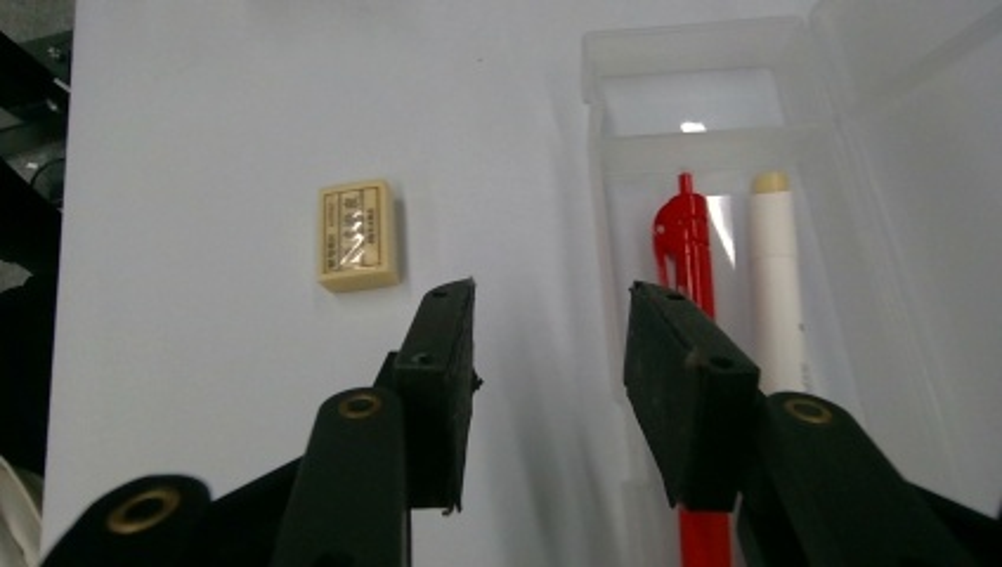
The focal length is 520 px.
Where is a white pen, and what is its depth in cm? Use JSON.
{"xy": [776, 284], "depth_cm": 14.1}
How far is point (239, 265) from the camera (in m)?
0.17
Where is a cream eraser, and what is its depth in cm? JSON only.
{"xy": [358, 235], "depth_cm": 15.7}
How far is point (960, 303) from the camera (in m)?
0.15
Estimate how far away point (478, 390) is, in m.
0.15
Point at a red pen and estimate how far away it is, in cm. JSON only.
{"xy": [691, 253], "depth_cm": 14.9}
